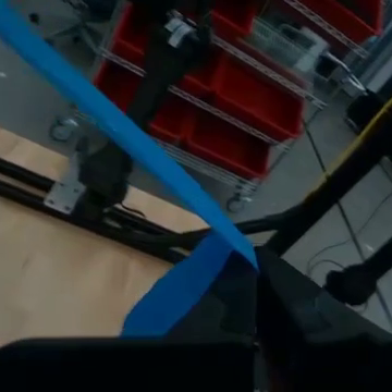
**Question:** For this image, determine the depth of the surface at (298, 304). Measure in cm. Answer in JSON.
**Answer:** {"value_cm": 6.6}

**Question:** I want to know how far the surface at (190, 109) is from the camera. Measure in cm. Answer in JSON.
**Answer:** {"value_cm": 210.4}

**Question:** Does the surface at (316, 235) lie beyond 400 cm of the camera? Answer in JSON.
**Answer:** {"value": false}

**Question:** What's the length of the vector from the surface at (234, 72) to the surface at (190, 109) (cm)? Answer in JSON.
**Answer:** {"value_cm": 34.0}

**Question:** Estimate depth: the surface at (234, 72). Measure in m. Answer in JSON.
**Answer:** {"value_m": 2.065}

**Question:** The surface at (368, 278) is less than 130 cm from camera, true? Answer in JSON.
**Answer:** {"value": true}

